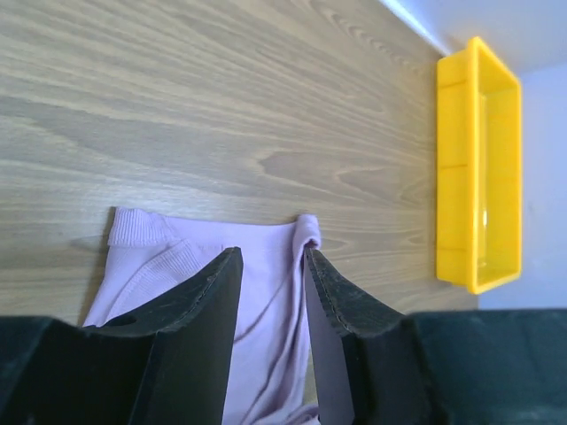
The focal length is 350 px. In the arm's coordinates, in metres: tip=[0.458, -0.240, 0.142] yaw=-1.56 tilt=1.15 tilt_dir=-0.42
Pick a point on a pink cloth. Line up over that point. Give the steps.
Pink cloth: pixel (158, 250)
Going straight down, the gripper lands at: (156, 252)
Gap right in the picture ≈ 0.001 m
Gap up in the picture ≈ 0.002 m
Picture right, in the arm's axes = (cos(yaw), sin(yaw)) = (cos(-1.56), sin(-1.56)) = (0.011, -1.000)
Picture up, in the arm's axes = (-sin(yaw), cos(yaw)) = (1.000, 0.011)
Move = gap right × picture right + gap up × picture up = 0.001 × (0.011, -1.000) + 0.002 × (1.000, 0.011) = (0.002, -0.001) m
Target = tip + move = (0.458, -0.240) + (0.002, -0.001) = (0.460, -0.241) m
Length of the move = √(0.002² + (-0.001)²) = 0.002 m
Lined up to begin with (within 0.02 m)? 0.002 < 0.02, so yes
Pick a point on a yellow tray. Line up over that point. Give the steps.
Yellow tray: pixel (463, 236)
Going straight down, the gripper lands at: (156, 252)
Gap right in the picture ≈ 0.426 m
Gap up in the picture ≈ 0.017 m
Picture right, in the arm's axes = (cos(yaw), sin(yaw)) = (cos(-1.56), sin(-1.56)) = (0.011, -1.000)
Picture up, in the arm's axes = (-sin(yaw), cos(yaw)) = (1.000, 0.011)
Move = gap right × picture right + gap up × picture up = 0.426 × (0.011, -1.000) + 0.017 × (1.000, 0.011) = (0.022, -0.426) m
Target = tip + move = (0.458, -0.240) + (0.022, -0.426) = (0.480, -0.666) m
Length of the move = √(0.022² + (-0.426)²) = 0.427 m
Lined up to begin with (within 0.02 m)? 0.427 ≥ 0.02, so no
